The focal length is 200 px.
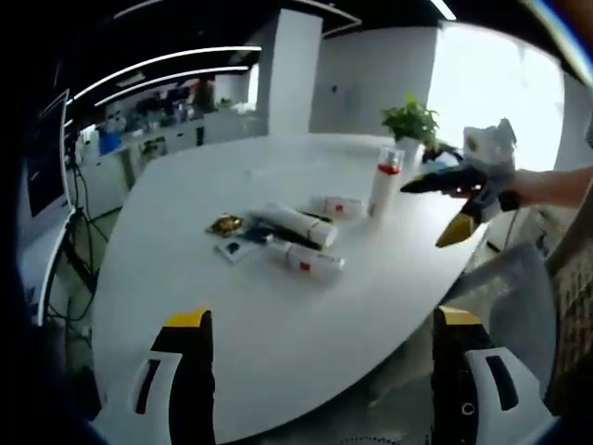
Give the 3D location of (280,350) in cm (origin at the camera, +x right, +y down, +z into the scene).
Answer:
(-4.0, 14.0, 19.1)

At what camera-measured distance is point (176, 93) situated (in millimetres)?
2841

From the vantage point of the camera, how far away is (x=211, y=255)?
0.297 meters

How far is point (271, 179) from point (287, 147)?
0.394m

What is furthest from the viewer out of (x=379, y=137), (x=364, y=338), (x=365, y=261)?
(x=379, y=137)

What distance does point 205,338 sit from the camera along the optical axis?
0.247ft

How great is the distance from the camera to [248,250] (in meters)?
0.314

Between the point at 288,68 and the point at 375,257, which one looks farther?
the point at 288,68

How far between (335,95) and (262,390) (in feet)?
11.417

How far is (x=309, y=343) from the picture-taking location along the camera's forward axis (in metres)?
0.202

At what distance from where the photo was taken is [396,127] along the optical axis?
909 millimetres

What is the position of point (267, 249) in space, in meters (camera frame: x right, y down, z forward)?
(-0.080, 0.036, 0.322)

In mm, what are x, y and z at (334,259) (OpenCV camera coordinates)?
(28, 44, 280)

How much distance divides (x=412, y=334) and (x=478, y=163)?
247mm

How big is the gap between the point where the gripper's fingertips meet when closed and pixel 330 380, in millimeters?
123

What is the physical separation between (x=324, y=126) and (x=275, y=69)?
4.594 feet

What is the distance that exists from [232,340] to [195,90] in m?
4.409

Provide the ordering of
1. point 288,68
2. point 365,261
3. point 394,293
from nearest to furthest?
point 394,293 < point 365,261 < point 288,68

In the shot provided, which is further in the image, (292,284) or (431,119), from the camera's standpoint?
(431,119)

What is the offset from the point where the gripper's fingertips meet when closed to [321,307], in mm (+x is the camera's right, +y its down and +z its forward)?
(10, 53, 121)

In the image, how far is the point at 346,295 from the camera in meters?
0.264

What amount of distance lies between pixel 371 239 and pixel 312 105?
11.384ft

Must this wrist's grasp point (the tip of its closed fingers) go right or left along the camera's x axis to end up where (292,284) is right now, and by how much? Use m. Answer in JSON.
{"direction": "left", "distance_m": 0.030}

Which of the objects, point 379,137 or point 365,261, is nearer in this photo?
point 365,261

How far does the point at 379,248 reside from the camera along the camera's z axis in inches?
13.75

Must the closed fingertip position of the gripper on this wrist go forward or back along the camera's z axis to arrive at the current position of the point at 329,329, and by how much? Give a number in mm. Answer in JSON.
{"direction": "forward", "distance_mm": 95}

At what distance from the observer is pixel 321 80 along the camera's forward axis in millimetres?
2726
